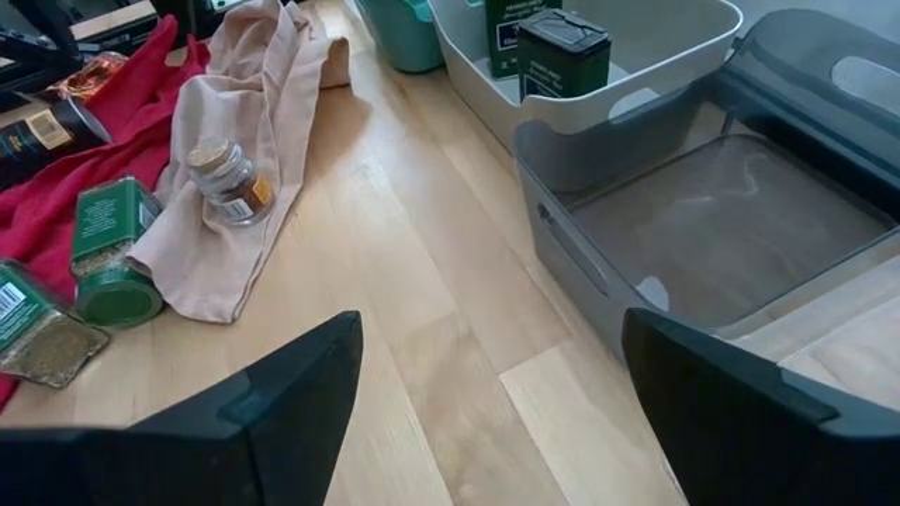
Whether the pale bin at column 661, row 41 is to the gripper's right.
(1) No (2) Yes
2
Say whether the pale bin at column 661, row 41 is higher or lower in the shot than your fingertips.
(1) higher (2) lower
1
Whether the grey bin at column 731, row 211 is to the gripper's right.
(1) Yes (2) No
1
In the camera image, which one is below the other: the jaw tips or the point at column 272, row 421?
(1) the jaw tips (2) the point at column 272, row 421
2
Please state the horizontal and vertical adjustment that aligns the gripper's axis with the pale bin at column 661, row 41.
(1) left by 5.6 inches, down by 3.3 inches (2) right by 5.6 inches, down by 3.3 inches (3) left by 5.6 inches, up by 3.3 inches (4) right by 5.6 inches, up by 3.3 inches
4
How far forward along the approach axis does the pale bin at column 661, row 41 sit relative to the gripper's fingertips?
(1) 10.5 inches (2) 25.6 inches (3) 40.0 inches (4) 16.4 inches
1
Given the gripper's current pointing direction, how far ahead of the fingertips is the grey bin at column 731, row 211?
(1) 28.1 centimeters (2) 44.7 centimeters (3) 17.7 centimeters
3
